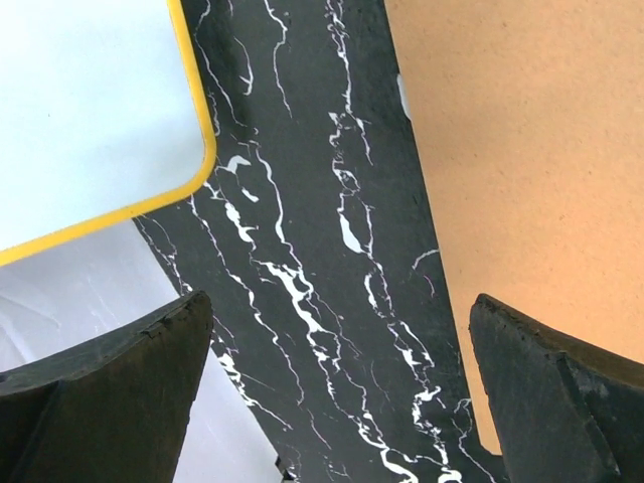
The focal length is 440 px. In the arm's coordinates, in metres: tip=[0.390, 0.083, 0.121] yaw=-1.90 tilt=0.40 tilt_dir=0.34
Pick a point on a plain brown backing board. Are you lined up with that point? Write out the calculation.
Plain brown backing board: at (595, 106)
Going straight down, the gripper lands at: (390, 181)
Offset right in the picture: about 0.088 m
Offset up in the picture: about 0.047 m
Picture right, in the arm's axes = (cos(yaw), sin(yaw)) = (cos(-1.90), sin(-1.90)) = (-0.323, -0.946)
Picture up, in the arm's axes = (-sin(yaw), cos(yaw)) = (0.946, -0.323)
Move = offset right * picture right + offset up * picture up = 0.088 * (-0.323, -0.946) + 0.047 * (0.946, -0.323) = (0.016, -0.098) m
New position = tip + move = (0.390, 0.083) + (0.016, -0.098) = (0.406, -0.015) m
Length of the move = sqrt(0.016^2 + (-0.098)^2) = 0.099 m
Lined up (within 0.02 m)? 0.099 >= 0.02, so no
